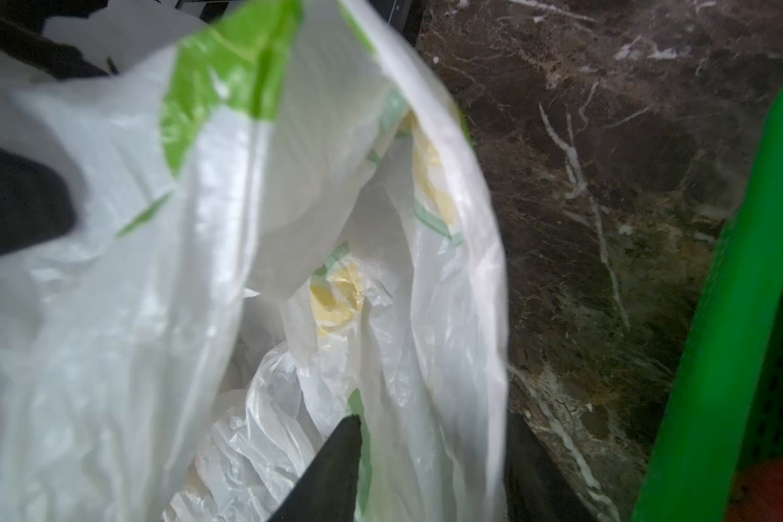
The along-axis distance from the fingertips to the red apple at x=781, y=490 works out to 1.1 cm.
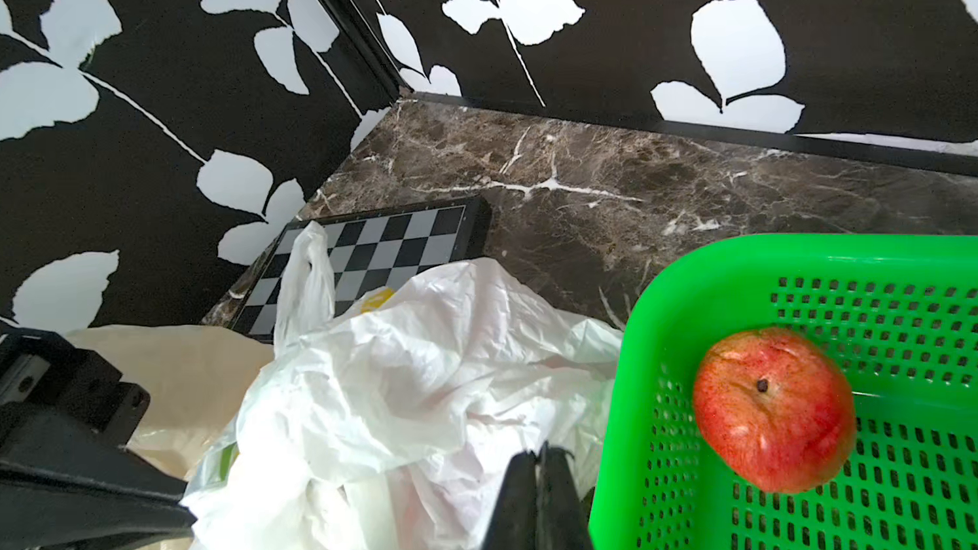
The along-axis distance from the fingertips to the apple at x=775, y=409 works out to 8.7 cm.
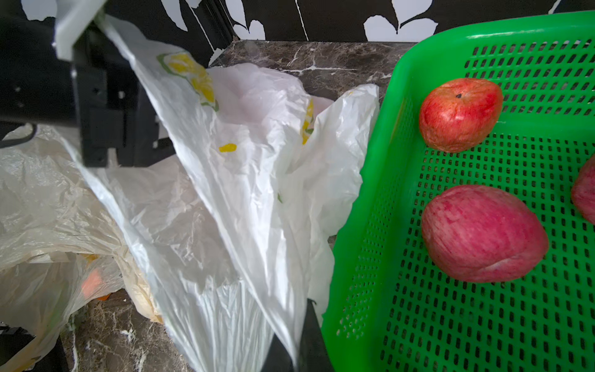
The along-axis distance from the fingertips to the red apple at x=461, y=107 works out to 16.1 cm.
